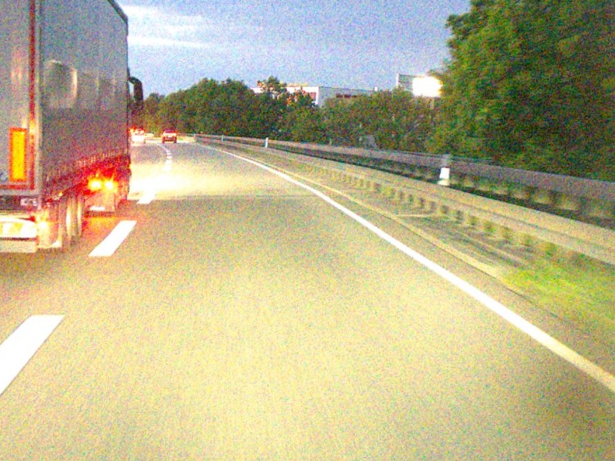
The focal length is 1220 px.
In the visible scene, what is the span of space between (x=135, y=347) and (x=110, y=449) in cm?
301

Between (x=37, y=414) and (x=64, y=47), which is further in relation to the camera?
(x=64, y=47)

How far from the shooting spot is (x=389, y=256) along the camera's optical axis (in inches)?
651

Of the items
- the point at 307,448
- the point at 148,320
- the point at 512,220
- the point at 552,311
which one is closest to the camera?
the point at 307,448

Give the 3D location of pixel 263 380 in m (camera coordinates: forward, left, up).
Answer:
(8.04, 0.29, -0.93)

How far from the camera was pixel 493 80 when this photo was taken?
35.6 meters

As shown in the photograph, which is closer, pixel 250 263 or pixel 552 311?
pixel 552 311

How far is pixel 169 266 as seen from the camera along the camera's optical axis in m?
14.8

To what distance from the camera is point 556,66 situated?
32.4m

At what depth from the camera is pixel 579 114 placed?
3371 cm

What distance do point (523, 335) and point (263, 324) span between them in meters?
2.15

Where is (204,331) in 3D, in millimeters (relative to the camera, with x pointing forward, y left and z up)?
(9918, 828, -774)

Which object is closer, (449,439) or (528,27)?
(449,439)

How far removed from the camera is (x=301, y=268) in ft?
48.6

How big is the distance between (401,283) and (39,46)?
4589 mm

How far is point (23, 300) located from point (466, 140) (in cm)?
2730

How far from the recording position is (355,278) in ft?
44.9

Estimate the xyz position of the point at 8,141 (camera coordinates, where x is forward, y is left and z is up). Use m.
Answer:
(12.01, 2.97, 0.84)

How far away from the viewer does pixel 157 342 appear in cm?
941

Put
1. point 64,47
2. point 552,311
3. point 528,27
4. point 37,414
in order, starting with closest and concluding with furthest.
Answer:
1. point 37,414
2. point 552,311
3. point 64,47
4. point 528,27

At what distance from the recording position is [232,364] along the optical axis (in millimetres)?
8489

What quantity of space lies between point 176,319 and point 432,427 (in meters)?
4.17

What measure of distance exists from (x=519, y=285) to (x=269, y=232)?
7450 millimetres
